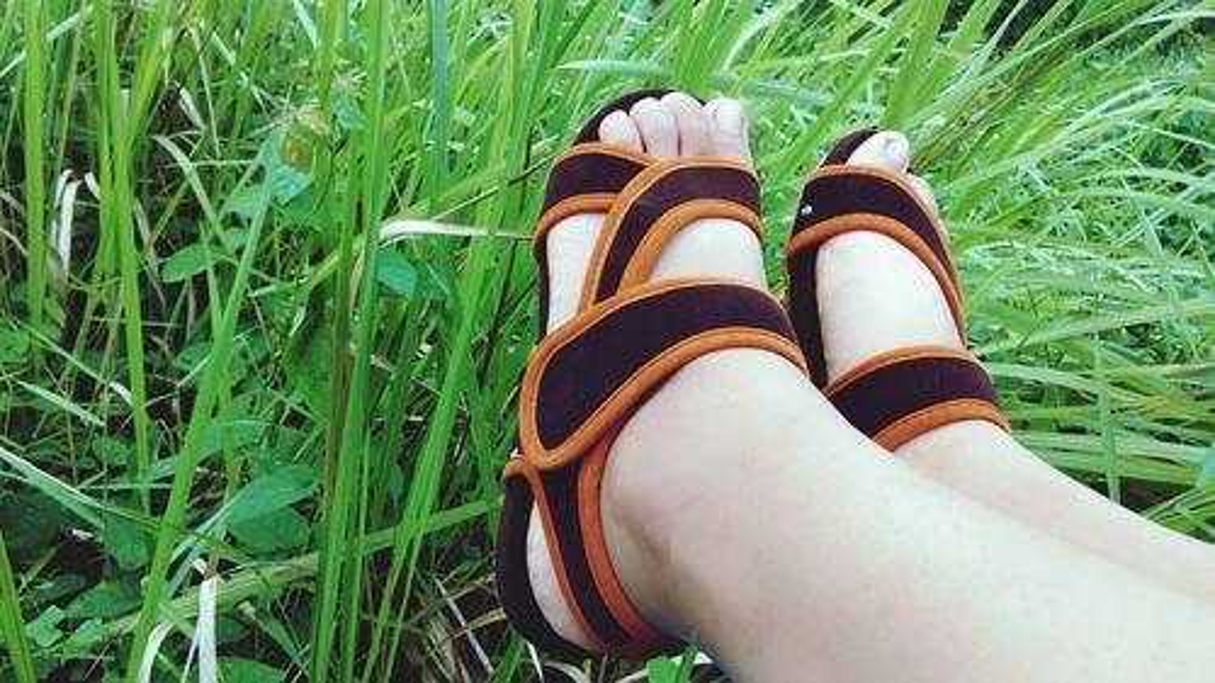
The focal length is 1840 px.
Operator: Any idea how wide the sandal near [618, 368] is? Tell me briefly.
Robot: About 10.9 cm, judging by the image.
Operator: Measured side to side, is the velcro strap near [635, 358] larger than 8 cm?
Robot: No.
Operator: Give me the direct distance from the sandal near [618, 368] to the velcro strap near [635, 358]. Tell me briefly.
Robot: 0.9 cm or so.
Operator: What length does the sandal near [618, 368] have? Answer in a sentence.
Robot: I'd guess 23.7 cm.
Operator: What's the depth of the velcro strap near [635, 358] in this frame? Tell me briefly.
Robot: Estimated at 75.6 cm.
